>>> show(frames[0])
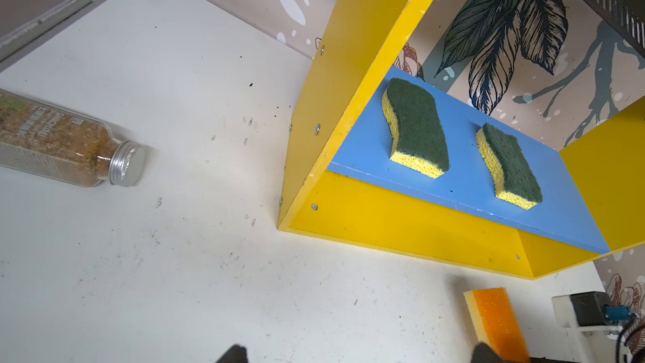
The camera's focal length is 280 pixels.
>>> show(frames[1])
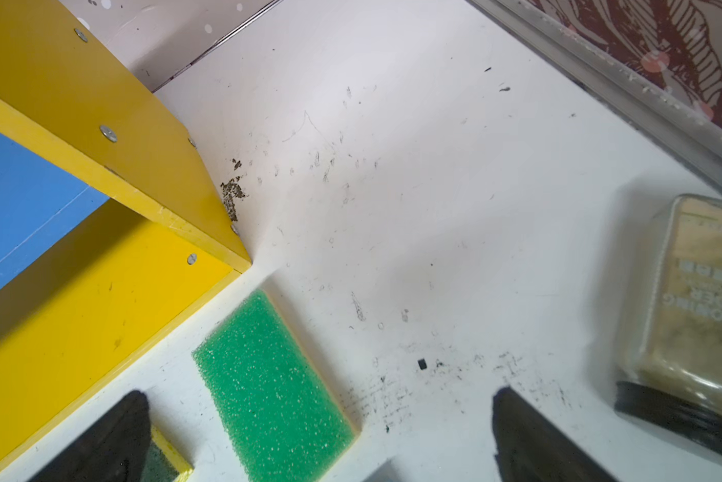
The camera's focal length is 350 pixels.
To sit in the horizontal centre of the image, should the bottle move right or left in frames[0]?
right
